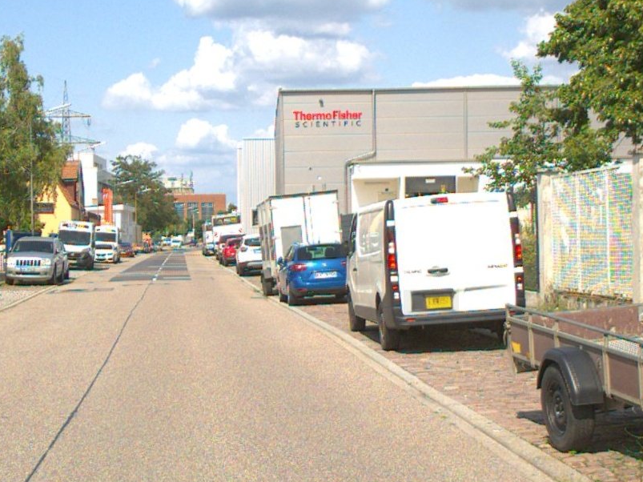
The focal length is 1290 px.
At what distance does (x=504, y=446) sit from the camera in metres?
10.0

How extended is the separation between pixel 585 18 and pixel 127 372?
18856 mm

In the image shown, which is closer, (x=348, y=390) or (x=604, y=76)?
(x=348, y=390)

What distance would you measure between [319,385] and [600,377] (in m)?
5.51

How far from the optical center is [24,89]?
75.3 m

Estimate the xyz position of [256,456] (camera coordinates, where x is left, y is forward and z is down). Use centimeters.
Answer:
(46, 922, 147)

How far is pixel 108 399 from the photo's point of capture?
39.9 ft

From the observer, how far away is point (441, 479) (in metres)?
8.52

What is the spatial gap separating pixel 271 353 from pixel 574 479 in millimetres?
9217

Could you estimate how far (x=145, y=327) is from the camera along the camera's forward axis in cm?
2267

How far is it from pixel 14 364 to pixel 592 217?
32.4 ft

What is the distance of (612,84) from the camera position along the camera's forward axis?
2857cm

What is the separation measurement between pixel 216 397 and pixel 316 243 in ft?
59.6

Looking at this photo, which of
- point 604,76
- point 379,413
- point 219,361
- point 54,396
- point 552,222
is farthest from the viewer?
point 604,76

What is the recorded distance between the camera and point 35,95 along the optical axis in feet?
242

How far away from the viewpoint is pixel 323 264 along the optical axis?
1192 inches

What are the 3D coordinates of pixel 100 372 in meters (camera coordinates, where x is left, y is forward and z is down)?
(2.55, 14.78, 1.46)

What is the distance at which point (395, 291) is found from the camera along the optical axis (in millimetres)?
17108

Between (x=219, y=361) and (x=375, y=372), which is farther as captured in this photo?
(x=219, y=361)

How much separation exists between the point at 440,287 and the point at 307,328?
5.15 m

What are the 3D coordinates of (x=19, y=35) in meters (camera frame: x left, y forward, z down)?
(17.70, 74.70, -11.50)

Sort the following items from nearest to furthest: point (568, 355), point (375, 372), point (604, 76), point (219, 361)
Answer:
point (568, 355) → point (375, 372) → point (219, 361) → point (604, 76)

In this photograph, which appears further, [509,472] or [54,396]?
[54,396]
